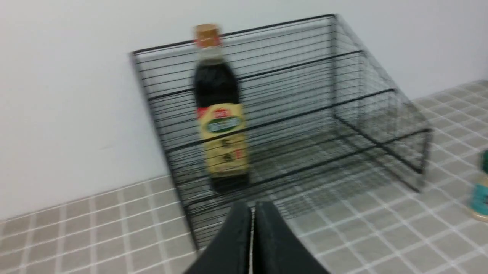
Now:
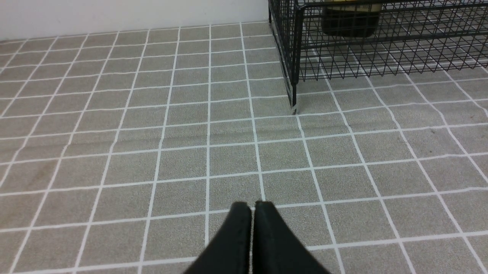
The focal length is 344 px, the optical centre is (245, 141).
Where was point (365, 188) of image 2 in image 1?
out of view
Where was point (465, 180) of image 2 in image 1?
out of view
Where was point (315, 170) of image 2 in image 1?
out of view
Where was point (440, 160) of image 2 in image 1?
out of view
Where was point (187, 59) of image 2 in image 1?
[102, 232]
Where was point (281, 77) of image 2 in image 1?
[186, 234]
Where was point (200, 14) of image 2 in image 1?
[108, 181]
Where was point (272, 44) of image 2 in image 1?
[175, 198]
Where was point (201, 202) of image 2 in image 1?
out of view
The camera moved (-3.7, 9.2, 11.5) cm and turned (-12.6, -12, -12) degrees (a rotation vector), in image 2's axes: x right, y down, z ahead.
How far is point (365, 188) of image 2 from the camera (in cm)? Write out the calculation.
Same point in image 1: out of view, so can't triangulate
Depth ≈ 29.7 cm
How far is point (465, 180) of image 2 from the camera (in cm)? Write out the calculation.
Same point in image 1: out of view, so can't triangulate
Depth ≈ 29.9 cm
